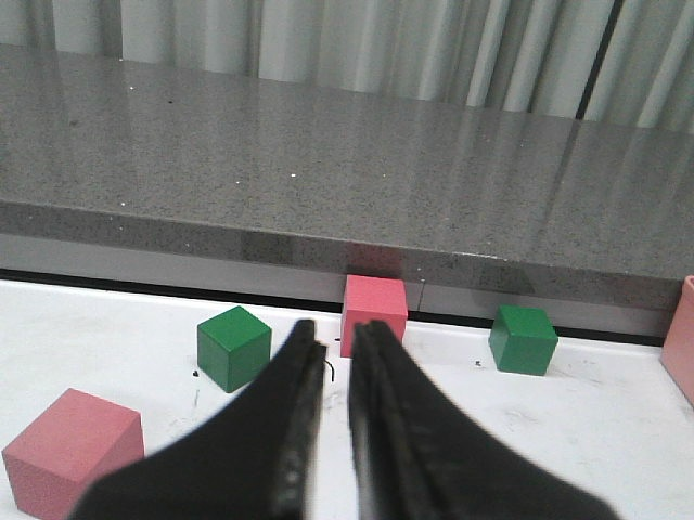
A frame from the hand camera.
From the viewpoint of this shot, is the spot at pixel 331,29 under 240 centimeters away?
yes
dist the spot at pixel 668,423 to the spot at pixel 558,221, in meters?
0.250 meters
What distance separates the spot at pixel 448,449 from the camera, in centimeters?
7.1 centimeters
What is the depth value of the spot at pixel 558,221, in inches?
25.8 inches
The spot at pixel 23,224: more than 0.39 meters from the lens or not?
yes
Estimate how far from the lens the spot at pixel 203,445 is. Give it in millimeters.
68 millimeters
